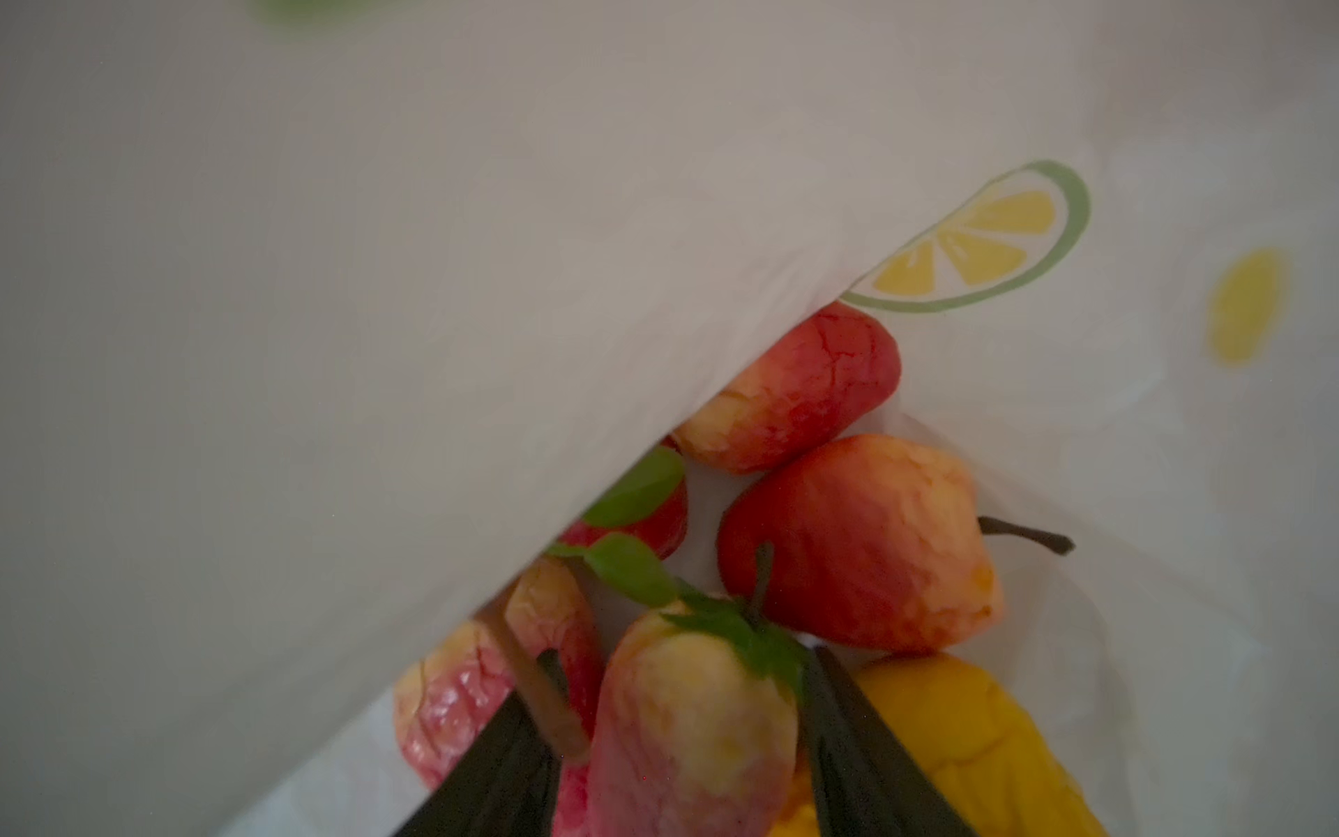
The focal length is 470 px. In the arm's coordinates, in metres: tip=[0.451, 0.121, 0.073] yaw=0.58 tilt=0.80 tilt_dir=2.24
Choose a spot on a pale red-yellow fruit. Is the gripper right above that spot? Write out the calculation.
Pale red-yellow fruit: pixel (689, 731)
Spot straight below the gripper: (682, 666)
Offset right in the image: about 0.002 m
Offset up in the image: about -0.012 m
Image right, in the arm's axes = (cos(yaw), sin(yaw)) = (cos(0.58), sin(0.58)) = (0.836, 0.548)
Image up, in the arm's axes = (-sin(yaw), cos(yaw)) = (-0.548, 0.836)
Move = offset right * image right + offset up * image up = 0.002 * (0.836, 0.548) + (-0.012) * (-0.548, 0.836) = (0.008, -0.009) m
New position = tip + move = (0.451, 0.121) + (0.008, -0.009) = (0.459, 0.112) m
Distance to move = sqrt(0.008^2 + (-0.009)^2) = 0.012 m
Lined up (within 0.02 m)? 0.012 < 0.02, so yes
